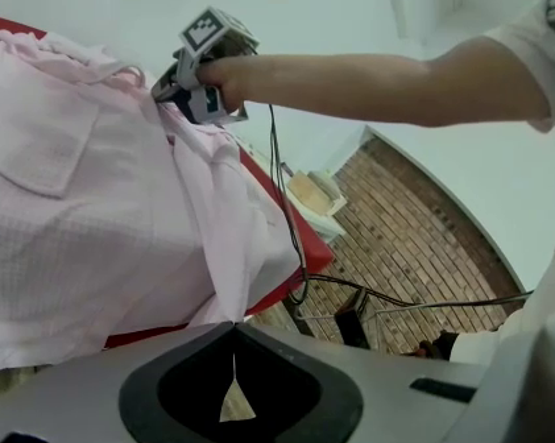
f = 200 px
Identify the one closer to the camera: the surface at 388,260 or the surface at 128,230. Answer in a sentence.
The nearer to the camera, of the surface at 388,260 and the surface at 128,230, is the surface at 128,230.
How far off is the surface at 397,197 from whoever took this picture? Answer in a sentence.
From where the picture was taken, the surface at 397,197 is about 4 ft away.
Along the viewing direction, how far away is the surface at 381,280? Answer in a sentence.
The camera sees the surface at 381,280 at a depth of 4 ft.
From the camera, how far is the surface at 397,153? Answer in a sentence.
The z-distance from the camera to the surface at 397,153 is 5 ft.
